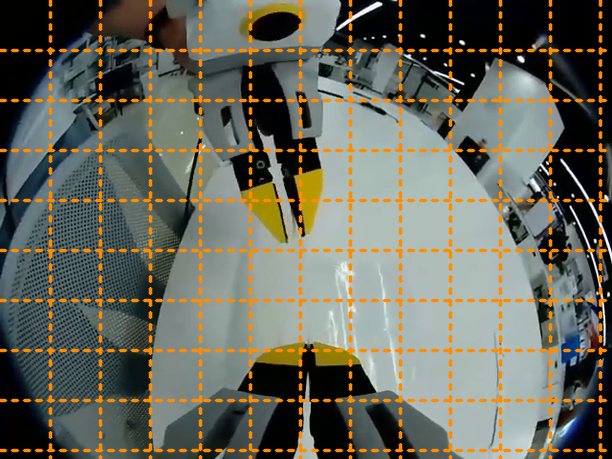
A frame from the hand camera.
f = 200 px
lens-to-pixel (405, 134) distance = 72.4 centimeters
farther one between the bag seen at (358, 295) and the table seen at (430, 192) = The table
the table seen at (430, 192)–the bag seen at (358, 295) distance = 40.9 centimeters
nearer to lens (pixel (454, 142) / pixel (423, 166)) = Pixel (423, 166)
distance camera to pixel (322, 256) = 25.5 centimeters
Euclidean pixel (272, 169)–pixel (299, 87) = 23.0 centimeters
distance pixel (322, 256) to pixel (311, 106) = 18.1 centimeters
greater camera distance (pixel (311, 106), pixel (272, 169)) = Pixel (272, 169)
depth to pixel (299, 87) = 10.1 centimeters
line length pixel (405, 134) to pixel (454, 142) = 219.9 centimeters
